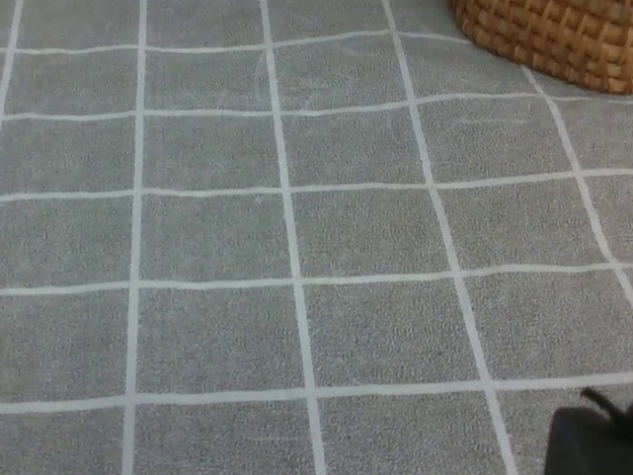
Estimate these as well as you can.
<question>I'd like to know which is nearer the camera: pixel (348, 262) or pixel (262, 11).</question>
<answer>pixel (348, 262)</answer>
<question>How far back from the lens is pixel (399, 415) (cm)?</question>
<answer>23.5 centimeters</answer>
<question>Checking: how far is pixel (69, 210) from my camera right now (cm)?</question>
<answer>27.7 centimeters</answer>
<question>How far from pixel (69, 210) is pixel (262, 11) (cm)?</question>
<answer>12.9 centimeters</answer>
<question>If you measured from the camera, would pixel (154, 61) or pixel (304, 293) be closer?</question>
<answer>pixel (304, 293)</answer>
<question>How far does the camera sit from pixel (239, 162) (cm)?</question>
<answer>29.8 centimeters</answer>
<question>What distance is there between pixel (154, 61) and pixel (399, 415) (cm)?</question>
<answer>16.9 centimeters</answer>
